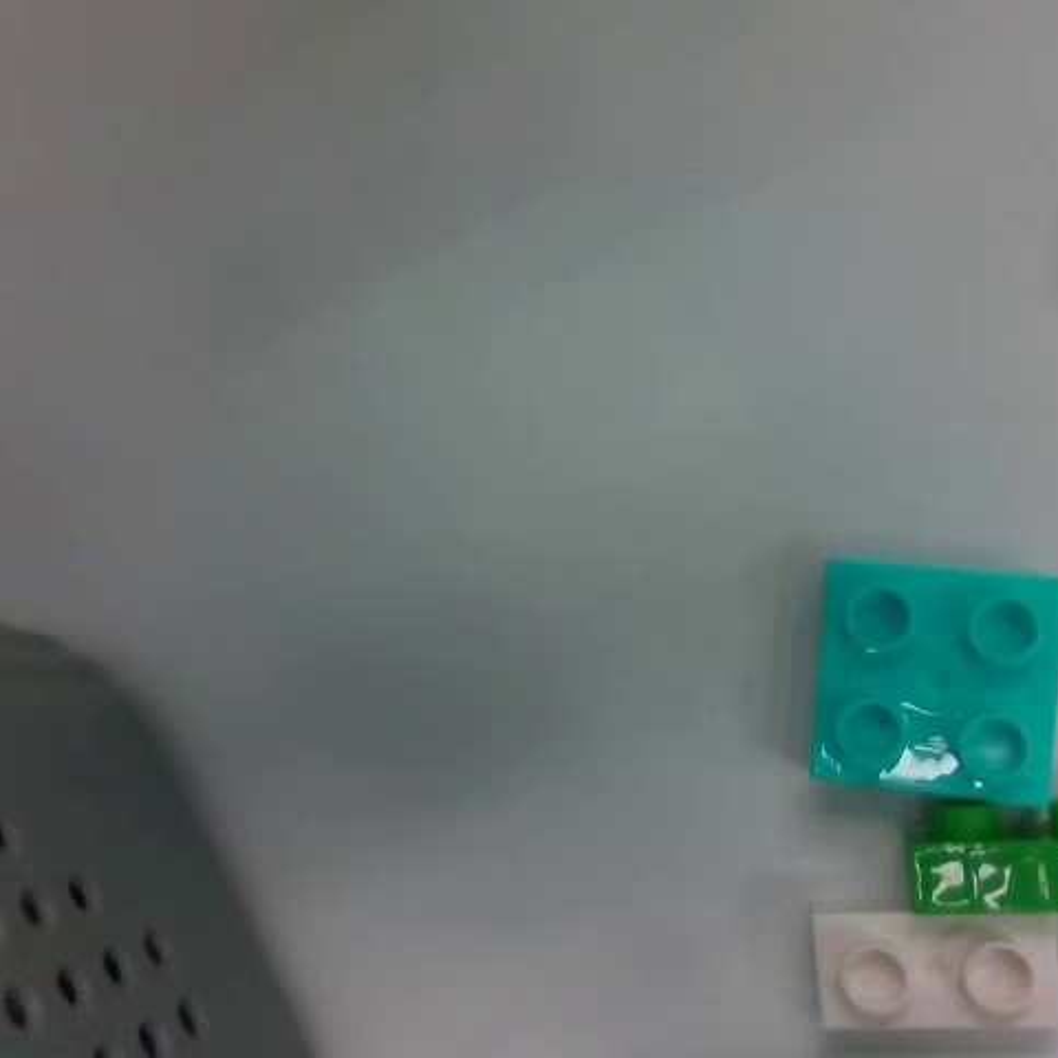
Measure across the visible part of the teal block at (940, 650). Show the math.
Actual span ≈ 3.0 cm
Opposite edges: (929, 792), (948, 568)
Apparent span = sqrt((948 - 929)^2 + (792 - 568)^2) = 225 px
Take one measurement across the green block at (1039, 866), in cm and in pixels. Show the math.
Actual span ≈ 1.3 cm
Opposite edges: (1039, 817), (1040, 911)
Apparent span = sqrt((1040 - 1039)^2 + (911 - 817)^2) = 94 px
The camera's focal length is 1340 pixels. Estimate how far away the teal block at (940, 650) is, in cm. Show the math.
Depth = focal length * actual span / apparent span = 1340 * 3.0 / 225 = 17.9 cm
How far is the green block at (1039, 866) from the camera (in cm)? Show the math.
Depth = focal length * actual span / apparent span = 1340 * 1.3 / 94 = 18.5 cm
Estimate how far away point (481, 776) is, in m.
0.205
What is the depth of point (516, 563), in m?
0.206
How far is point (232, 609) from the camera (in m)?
0.217
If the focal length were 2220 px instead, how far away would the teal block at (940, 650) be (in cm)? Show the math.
Depth = focal length * actual span / apparent span = 2220 * 3.0 / 225 = 29.6 cm
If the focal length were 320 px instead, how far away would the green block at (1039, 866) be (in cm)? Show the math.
Depth = focal length * actual span / apparent span = 320 * 1.3 / 94 = 4.4 cm
